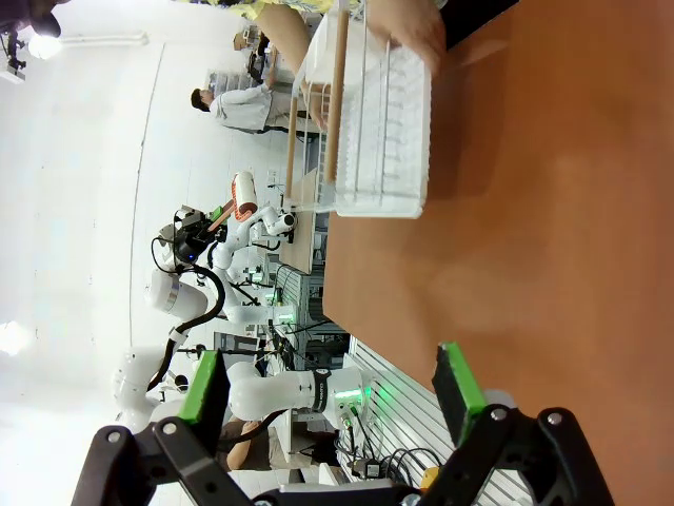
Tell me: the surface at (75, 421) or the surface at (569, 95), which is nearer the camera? The surface at (569, 95) is in front.
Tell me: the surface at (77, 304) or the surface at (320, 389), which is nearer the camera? The surface at (320, 389) is in front.
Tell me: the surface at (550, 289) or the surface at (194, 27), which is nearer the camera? The surface at (550, 289) is in front.
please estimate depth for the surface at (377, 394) 96.3 cm, roughly.
